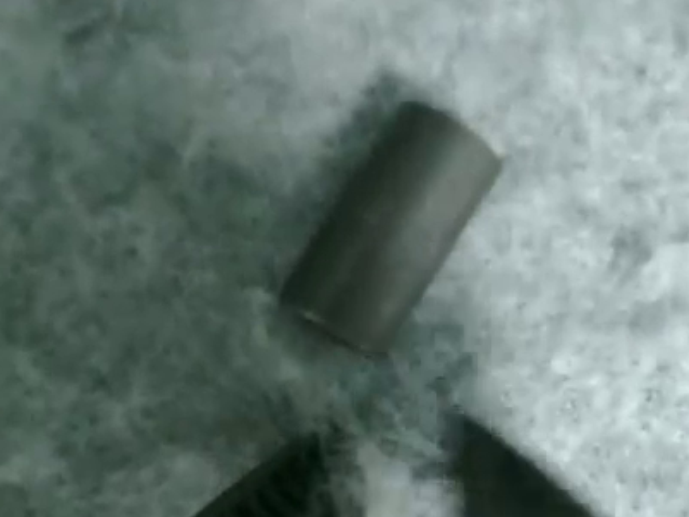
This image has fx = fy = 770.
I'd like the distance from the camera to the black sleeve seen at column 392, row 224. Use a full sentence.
The black sleeve seen at column 392, row 224 appears at a camera distance of 10.8 cm.
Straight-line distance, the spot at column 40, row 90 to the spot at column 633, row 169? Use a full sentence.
The distance of the spot at column 40, row 90 from the spot at column 633, row 169 is about 9.0 cm.
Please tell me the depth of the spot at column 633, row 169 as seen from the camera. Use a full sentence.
In this image, the depth of the spot at column 633, row 169 is roughly 12.3 cm.
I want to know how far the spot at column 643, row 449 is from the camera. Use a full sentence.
As far as I can tell, the spot at column 643, row 449 is 12.2 cm from the camera.
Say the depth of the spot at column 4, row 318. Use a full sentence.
The spot at column 4, row 318 is at a depth of 11.5 cm.
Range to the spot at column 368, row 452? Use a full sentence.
The range from the camera to the spot at column 368, row 452 is 11.9 cm.
